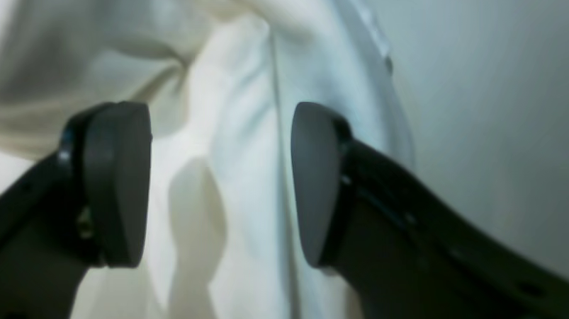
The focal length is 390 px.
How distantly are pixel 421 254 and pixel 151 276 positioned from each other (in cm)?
13.6

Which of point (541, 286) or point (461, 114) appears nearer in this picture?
point (541, 286)

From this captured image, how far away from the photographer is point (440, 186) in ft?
0.552

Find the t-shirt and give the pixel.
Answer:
[142, 1]

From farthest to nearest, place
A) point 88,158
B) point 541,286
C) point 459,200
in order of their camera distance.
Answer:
point 459,200 > point 88,158 > point 541,286

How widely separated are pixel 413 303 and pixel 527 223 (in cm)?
11.7

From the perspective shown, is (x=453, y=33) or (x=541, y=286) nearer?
(x=541, y=286)

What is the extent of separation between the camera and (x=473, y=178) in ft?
0.551

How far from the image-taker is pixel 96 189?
0.080 m

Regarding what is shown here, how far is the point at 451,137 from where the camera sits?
0.171 metres

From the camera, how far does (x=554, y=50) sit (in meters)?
0.175

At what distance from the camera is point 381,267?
7.7 centimetres

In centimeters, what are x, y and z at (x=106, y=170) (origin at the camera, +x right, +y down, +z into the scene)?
(-3.8, 0.2, 8.0)

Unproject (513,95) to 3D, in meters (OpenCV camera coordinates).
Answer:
(0.094, -0.027, 0.173)

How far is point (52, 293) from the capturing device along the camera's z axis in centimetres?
7.4

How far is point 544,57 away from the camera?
17.5cm

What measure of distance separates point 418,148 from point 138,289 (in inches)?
5.42
